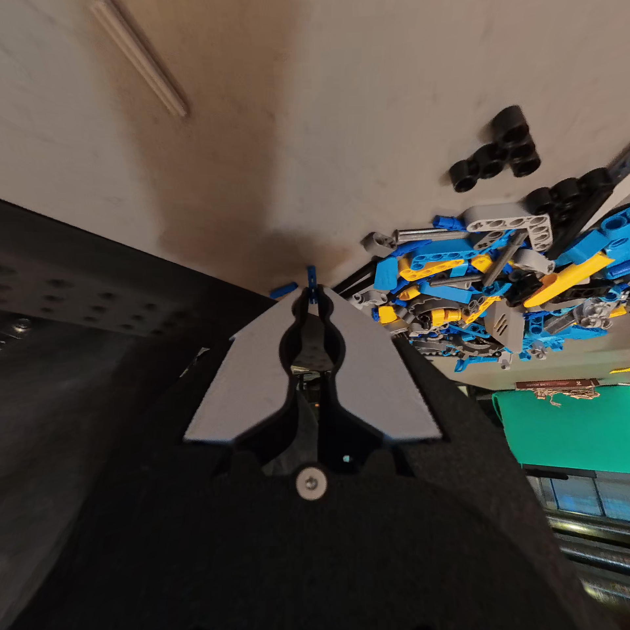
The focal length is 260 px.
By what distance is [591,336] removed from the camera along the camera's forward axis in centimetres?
27.5

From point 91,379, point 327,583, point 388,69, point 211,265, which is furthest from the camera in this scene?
point 91,379

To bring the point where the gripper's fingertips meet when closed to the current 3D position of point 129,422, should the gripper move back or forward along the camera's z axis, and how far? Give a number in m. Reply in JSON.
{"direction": "forward", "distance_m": 0.051}

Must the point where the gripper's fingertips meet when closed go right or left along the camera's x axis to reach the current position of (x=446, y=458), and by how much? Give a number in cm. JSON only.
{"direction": "right", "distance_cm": 3.0}

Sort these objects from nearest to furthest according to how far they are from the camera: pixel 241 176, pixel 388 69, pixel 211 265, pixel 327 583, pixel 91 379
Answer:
pixel 327 583, pixel 388 69, pixel 241 176, pixel 211 265, pixel 91 379

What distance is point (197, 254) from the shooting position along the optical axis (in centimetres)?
14.7

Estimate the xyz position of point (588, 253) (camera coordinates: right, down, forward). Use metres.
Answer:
(0.120, -0.027, 0.116)

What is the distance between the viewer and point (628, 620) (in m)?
3.093

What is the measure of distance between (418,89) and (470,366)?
0.531 meters

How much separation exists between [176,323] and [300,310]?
121 millimetres

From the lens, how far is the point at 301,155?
0.300ft

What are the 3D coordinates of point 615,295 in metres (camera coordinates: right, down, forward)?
(0.172, -0.011, 0.151)

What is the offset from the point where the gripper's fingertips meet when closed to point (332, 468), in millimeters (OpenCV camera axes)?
(11, 109, 11)

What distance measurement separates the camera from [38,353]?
0.580 feet

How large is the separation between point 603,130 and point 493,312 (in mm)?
125

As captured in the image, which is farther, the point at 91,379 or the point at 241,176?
the point at 91,379

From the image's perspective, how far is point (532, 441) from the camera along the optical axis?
96.8 cm

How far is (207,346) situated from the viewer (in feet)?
0.815

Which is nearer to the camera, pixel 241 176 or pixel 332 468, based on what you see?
pixel 241 176

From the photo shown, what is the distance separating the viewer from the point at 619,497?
4.399 m

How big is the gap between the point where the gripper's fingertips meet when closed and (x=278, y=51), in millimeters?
101

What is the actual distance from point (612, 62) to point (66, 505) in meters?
0.307

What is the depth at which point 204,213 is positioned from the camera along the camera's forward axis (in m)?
0.117

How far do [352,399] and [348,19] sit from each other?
0.091 m

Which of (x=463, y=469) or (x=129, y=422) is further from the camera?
(x=129, y=422)

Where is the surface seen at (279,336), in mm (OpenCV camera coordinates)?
(-13, 8, 96)
